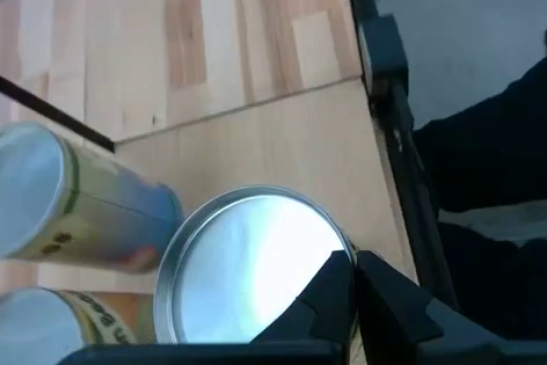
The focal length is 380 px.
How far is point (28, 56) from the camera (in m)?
0.403
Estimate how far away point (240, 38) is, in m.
0.347
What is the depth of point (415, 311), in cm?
6.9
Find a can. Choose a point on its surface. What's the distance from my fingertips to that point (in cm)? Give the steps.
Where the fingertips would meet: at (352, 268), depth: about 11.0 cm
Can: at (50, 204), depth: about 16.6 cm
Forward = object depth - fingertip depth = 16.6 - 11.0 = 5.6 cm
Right of the fingertips: about -12.9 cm
Down from the fingertips: about -1.8 cm
Total distance = sqrt(forward^2 + right^2 + down^2) = sqrt(5.6^2 + (-12.9)^2 + (-1.8)^2) = 14.2 cm
